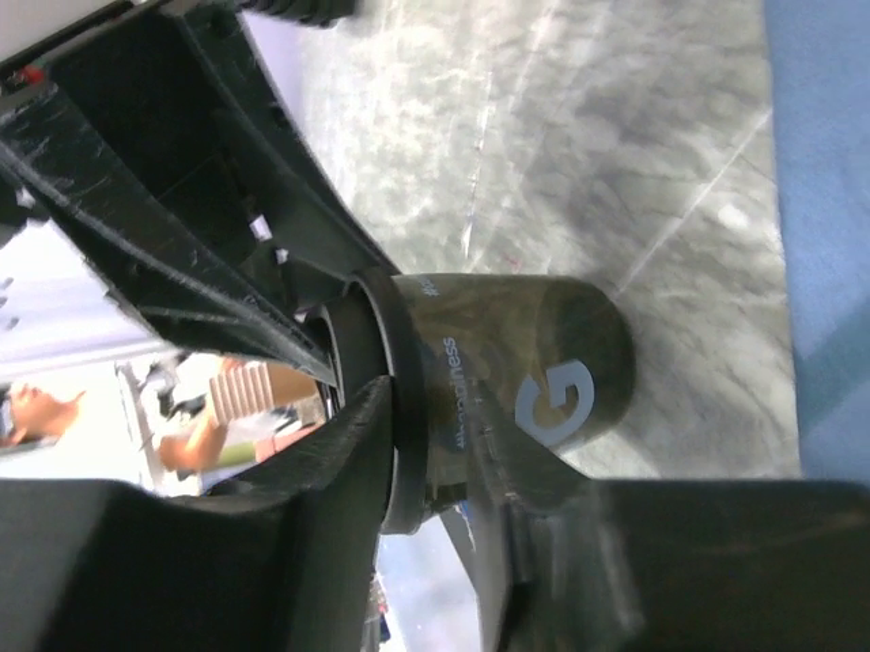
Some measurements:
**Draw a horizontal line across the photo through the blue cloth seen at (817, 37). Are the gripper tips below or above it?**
In the photo, the gripper tips are below the blue cloth seen at (817, 37).

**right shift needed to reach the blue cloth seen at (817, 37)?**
Yes

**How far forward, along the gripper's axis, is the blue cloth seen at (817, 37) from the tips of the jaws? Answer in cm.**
It's 3.7 cm.

